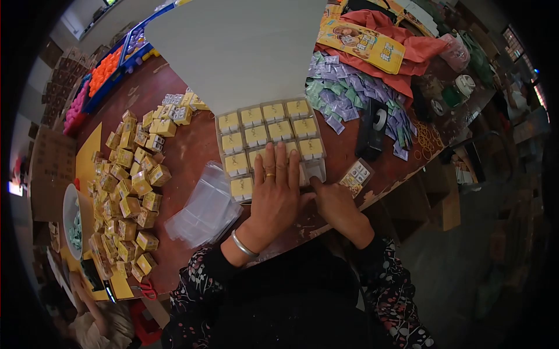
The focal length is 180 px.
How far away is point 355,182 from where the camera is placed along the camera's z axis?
0.37 metres

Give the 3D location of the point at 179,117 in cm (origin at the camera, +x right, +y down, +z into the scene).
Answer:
(-28.5, -16.6, 41.4)

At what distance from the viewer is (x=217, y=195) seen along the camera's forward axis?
0.40 m

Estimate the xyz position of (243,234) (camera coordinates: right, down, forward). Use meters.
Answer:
(-0.064, 0.094, 0.276)

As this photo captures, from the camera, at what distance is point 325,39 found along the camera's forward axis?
0.43 meters

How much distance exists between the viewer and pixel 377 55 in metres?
0.40

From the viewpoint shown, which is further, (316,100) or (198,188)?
(316,100)

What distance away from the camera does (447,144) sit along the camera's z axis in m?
0.43

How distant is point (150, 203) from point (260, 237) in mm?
335

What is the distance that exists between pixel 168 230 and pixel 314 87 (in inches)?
21.59

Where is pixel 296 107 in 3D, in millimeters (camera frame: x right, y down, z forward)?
(28, -151, 368)

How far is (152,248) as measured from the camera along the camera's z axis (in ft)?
1.19

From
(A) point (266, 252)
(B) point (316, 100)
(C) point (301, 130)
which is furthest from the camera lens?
(B) point (316, 100)

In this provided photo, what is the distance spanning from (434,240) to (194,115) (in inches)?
53.65

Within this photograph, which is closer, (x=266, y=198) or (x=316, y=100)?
(x=266, y=198)

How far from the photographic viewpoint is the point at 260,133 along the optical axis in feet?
1.19

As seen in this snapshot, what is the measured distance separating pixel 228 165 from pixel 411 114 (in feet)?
1.88

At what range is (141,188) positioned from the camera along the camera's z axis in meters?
0.35

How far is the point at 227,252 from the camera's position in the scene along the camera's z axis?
268 millimetres

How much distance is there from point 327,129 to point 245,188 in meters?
0.26

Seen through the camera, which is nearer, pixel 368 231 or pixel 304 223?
pixel 368 231

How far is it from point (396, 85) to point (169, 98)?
68.2 centimetres

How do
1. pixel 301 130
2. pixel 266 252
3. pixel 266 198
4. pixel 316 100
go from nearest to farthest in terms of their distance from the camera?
pixel 266 198 < pixel 301 130 < pixel 266 252 < pixel 316 100
